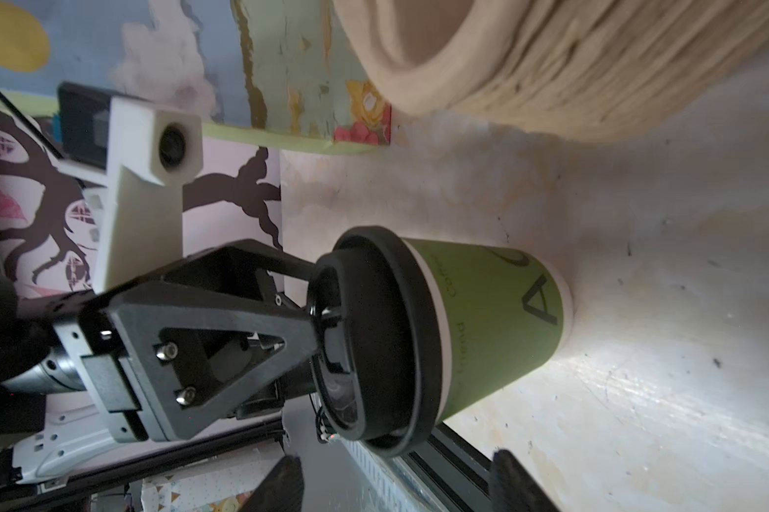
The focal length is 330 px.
1. Quick check: is the black sip lid at pixel (376, 362) within 0.071 m of the fingertips on the gripper, as the crow flies? Return a boolean.
True
2. In the frame, are the jaws right or left of the green-sided paper cup at pixel (439, 321)?
Left
3. For the gripper to move toward the green-sided paper cup at pixel (439, 321), is the correct image-space direction up or down?
Up
4. Would a 0.02 m advance along the gripper axis leave the fingertips short of the level of the green-sided paper cup at pixel (439, 321)? Return a boolean.
True
